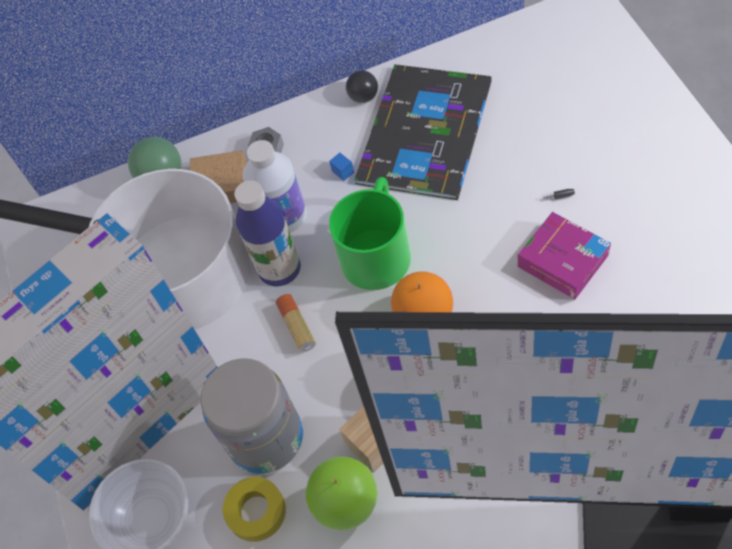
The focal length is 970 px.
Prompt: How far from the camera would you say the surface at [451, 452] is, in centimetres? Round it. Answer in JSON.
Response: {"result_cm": 80}

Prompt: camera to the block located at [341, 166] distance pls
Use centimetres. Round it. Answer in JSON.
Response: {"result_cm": 120}

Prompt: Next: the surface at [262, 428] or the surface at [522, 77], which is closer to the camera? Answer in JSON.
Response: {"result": "surface at [262, 428]"}

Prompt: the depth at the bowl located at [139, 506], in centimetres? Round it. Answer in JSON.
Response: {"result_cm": 103}

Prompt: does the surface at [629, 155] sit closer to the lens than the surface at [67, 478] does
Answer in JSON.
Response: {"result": false}

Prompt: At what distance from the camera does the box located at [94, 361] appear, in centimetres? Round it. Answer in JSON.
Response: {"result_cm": 90}

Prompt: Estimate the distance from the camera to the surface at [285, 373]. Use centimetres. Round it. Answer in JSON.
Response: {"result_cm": 109}

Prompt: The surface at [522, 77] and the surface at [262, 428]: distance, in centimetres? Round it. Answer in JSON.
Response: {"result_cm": 60}

